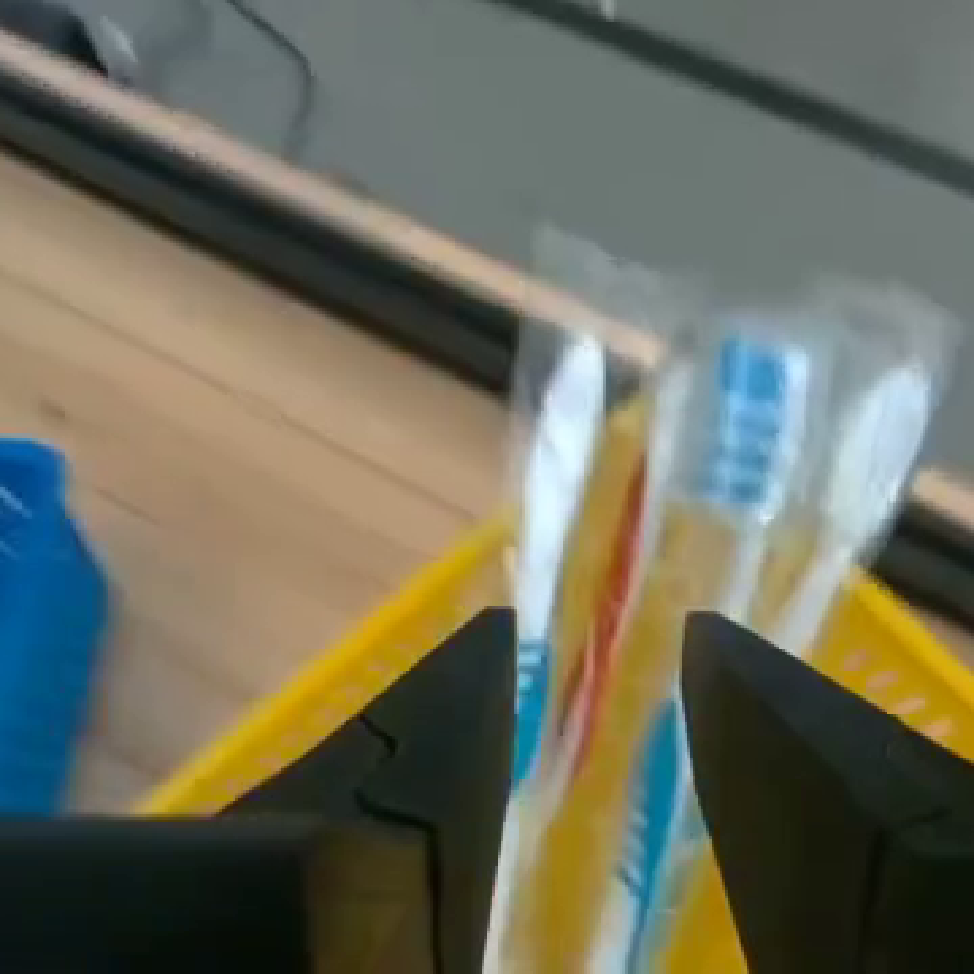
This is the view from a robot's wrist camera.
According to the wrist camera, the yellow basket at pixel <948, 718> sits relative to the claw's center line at 4.4 centimeters down.
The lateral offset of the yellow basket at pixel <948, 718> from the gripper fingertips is 6.8 centimeters right.
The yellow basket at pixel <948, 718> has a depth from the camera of 16.8 centimeters.
